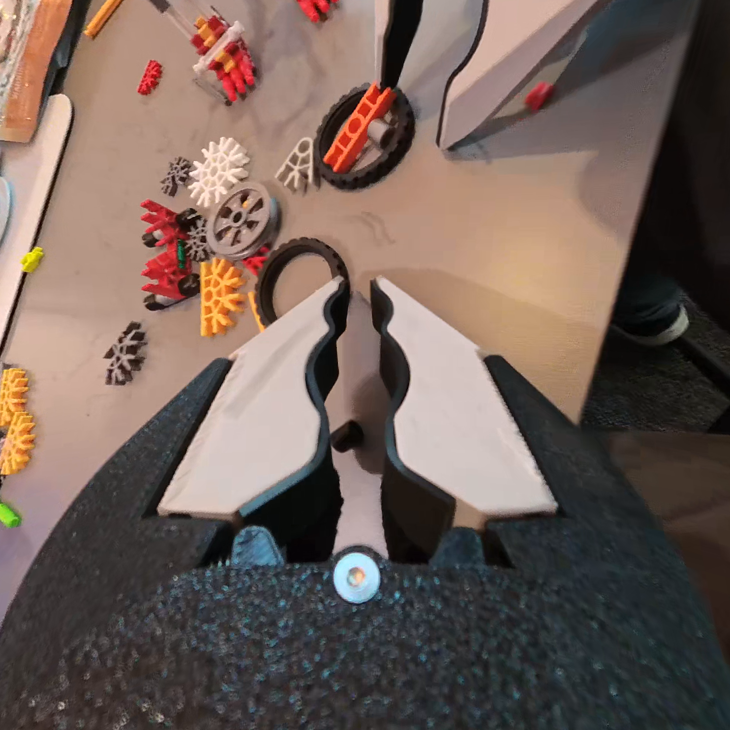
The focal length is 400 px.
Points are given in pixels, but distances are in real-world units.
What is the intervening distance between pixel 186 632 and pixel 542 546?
0.160ft

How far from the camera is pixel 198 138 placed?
21.2cm

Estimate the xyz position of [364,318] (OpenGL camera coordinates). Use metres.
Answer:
(0.000, 0.019, -0.153)

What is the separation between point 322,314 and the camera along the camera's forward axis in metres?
0.110

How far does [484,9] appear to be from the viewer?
0.318 ft

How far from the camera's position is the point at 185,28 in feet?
0.594

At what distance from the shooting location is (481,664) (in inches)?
1.88

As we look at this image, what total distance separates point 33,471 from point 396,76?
0.296 meters

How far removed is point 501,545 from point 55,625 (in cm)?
6.0

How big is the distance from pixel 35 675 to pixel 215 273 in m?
0.161

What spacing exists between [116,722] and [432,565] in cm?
3.7

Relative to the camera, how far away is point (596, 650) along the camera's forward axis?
4.9cm

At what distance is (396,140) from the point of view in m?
0.145

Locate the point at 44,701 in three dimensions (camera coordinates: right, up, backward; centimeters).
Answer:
(-3.3, -3.5, -4.5)

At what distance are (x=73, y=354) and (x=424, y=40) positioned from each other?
0.850 ft

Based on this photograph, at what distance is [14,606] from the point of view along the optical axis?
0.056m

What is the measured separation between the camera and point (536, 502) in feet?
0.220

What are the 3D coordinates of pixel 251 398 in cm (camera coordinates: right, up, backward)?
(-2.4, -0.6, -8.5)
